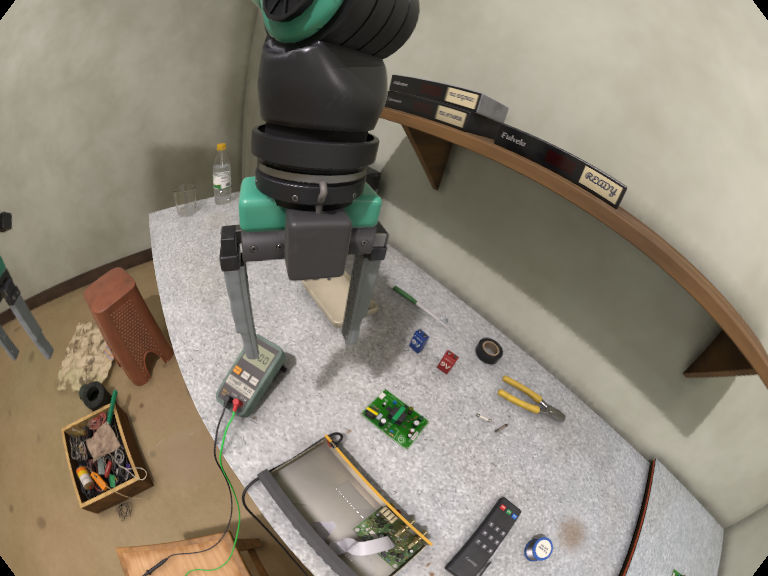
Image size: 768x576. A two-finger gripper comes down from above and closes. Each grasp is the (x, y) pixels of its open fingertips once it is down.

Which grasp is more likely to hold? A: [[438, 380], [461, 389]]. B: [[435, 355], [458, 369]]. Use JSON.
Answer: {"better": "B", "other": "misses"}

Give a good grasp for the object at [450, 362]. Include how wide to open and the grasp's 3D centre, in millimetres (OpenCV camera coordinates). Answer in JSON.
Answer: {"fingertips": [[434, 356], [456, 373]], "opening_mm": 55, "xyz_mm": [118, 148, 520]}

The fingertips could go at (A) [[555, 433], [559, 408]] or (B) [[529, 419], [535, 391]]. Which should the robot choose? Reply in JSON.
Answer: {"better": "B", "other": "off_balance"}

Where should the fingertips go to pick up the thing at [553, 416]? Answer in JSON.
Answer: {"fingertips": [[529, 419], [536, 391]]}

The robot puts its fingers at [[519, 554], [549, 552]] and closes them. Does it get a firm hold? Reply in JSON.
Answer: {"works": true}

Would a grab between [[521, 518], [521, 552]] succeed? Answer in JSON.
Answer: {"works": false, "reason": "slips"}

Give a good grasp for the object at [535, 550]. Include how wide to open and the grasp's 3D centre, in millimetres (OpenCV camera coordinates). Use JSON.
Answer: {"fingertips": [[534, 566], [535, 533]], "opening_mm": 62, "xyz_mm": [239, 413, 260]}

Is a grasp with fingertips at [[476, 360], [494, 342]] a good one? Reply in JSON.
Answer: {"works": true}

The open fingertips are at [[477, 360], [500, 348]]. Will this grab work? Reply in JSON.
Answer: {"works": true}

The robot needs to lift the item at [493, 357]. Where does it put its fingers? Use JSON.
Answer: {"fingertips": [[473, 342], [502, 363]]}

